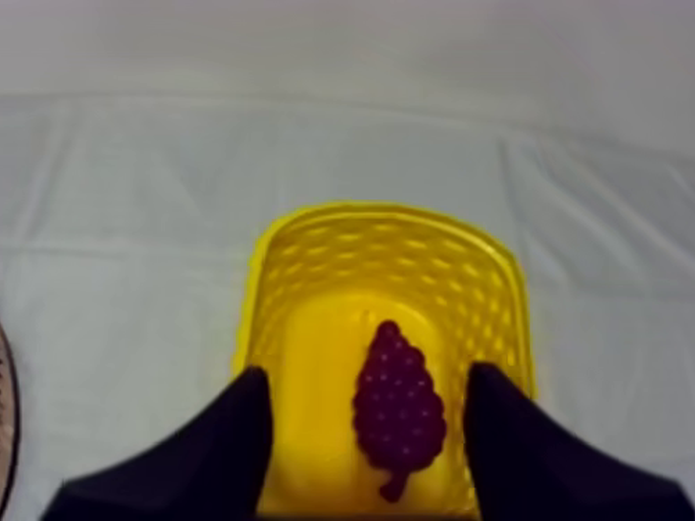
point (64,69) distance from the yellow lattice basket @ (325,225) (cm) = 37.5
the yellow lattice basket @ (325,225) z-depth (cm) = 36.3
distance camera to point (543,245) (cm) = 49.3
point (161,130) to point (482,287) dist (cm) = 34.9
